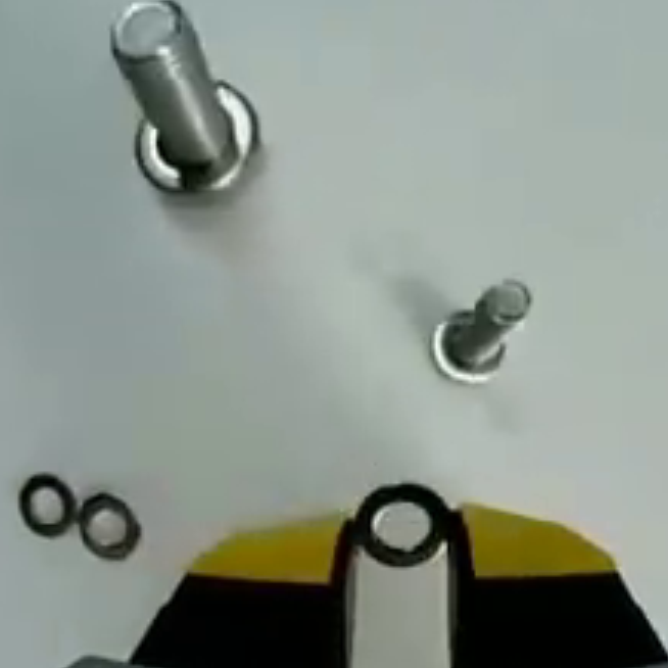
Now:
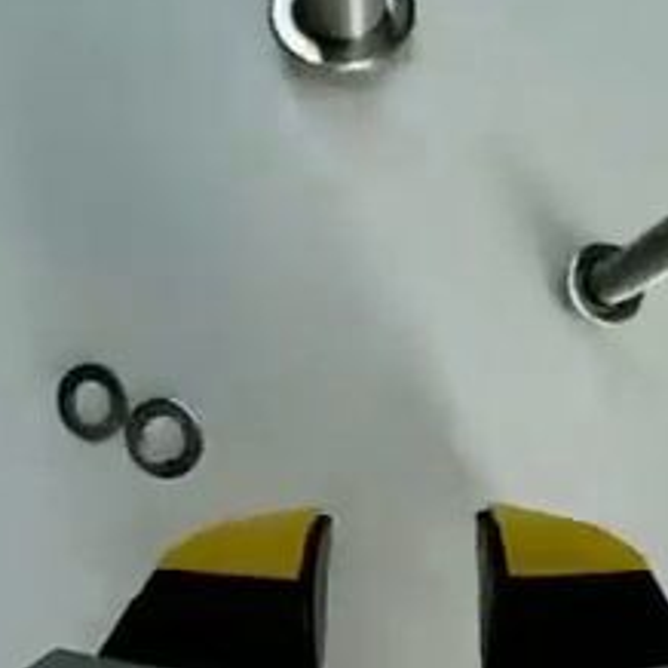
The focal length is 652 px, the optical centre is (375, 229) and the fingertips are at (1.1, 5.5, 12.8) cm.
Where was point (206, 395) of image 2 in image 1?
[137, 483]
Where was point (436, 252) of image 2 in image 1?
[313, 338]
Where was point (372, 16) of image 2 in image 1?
[220, 142]
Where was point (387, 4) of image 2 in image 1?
[233, 128]
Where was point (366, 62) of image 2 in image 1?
[225, 180]
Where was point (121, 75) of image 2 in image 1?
[25, 217]
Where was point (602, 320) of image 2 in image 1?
[471, 376]
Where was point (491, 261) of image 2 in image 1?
[367, 339]
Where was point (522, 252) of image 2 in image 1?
[393, 327]
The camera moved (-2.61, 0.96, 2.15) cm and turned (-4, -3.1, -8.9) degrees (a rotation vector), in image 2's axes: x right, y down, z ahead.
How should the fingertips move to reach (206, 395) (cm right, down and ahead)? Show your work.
Same point in image 1: (137, 483)
Lens distortion: too large to triangulate
Depth ≈ 14.7 cm
Right of the camera ≈ -4.0 cm
Down from the camera ≈ 3.9 cm
Offset = (right, down, depth) - fingertips = (-4.0, 3.9, 14.7) - (1.1, 5.5, 12.8) = (-5.1, -1.6, 1.9) cm
Would closing now pinch that exact spot? no
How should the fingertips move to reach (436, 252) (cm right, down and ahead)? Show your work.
Same point in image 1: (313, 338)
Lens distortion: small
Without the rotation = (313, 338) rotated by (4, 3.1, 8.9) degrees = (336, 283)
Shift in x = 336 - 436 = -100 px
Pixels from centre = 336 - 375 = -39 px
Depth = (focal length × move right - pixels from centre × move ahead) / shift = (652 × (-2.61) - (-39) × 2.15) / (-100) = (-1701.72 - (-83.85)) / (-100) = -1617.87 / (-100) = 16.2 cm
Right of the camera = (x - centre x) × depth / focal length = (436 - 375) × 16.2 / 652 = 1.5 cm
Down from the camera = (y - centre y) × depth / focal length = (252 - 229) × 16.2 / 652 = 0.6 cm
Offset = (right, down, depth) - fingertips = (1.5, 0.6, 16.2) - (1.1, 5.5, 12.8) = (0.4, -4.9, 3.4) cm
Would closing now pinch that exact spot? no
